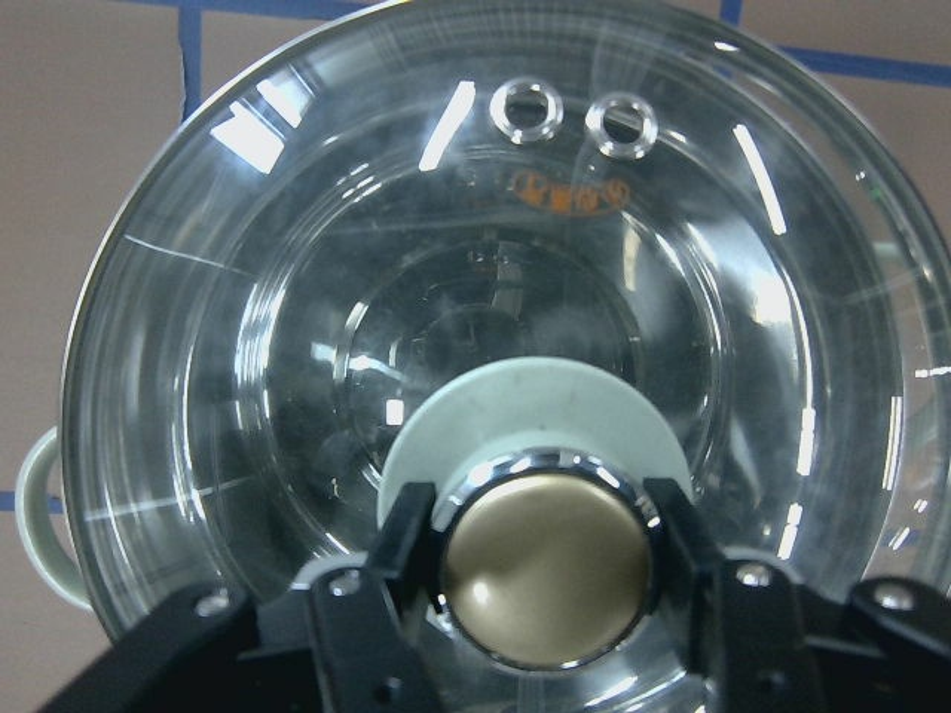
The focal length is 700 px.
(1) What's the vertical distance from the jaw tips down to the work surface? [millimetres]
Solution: 189mm
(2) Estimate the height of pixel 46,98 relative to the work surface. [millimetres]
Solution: 0mm
